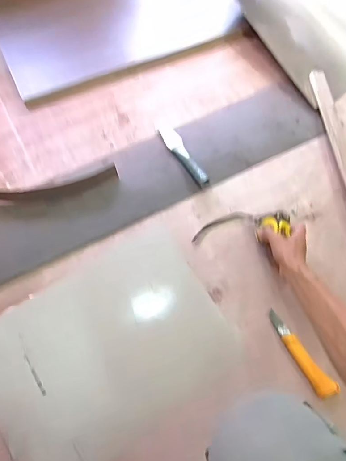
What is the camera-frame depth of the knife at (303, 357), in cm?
64.8
